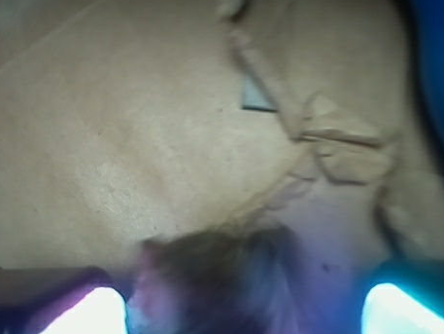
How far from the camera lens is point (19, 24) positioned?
0.08m

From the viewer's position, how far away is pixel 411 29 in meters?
0.07

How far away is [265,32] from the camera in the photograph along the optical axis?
7.7 centimetres

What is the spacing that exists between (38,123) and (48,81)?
0.035ft

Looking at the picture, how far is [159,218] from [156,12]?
0.165 feet

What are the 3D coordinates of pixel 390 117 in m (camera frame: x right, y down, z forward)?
(0.039, -0.012, 0.072)

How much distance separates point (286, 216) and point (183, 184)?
0.02 meters

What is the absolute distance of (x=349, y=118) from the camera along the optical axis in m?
0.07

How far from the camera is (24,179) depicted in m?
0.07

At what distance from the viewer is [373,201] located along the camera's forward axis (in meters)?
0.07

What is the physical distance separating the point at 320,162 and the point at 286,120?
0.01 m

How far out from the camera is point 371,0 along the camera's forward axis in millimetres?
76

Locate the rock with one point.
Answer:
(225,319)

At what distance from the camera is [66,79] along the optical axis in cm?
7.9

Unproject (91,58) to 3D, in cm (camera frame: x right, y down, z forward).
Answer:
(-3.2, -2.7, 7.9)
